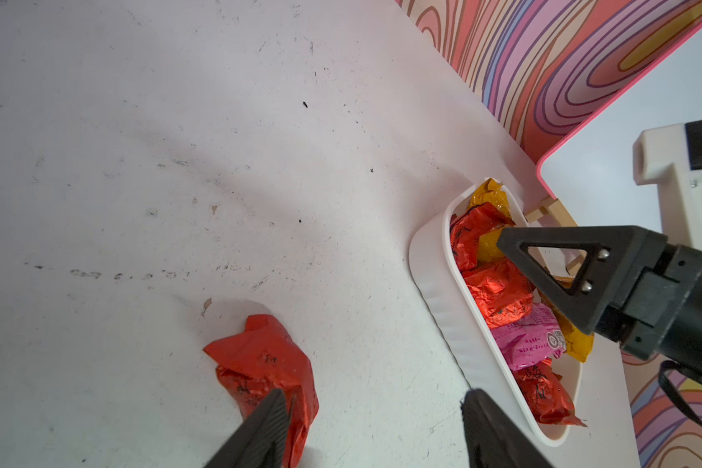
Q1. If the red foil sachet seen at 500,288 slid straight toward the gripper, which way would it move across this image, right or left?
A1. Left.

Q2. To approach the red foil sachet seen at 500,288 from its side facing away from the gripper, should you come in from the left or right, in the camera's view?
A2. Right.

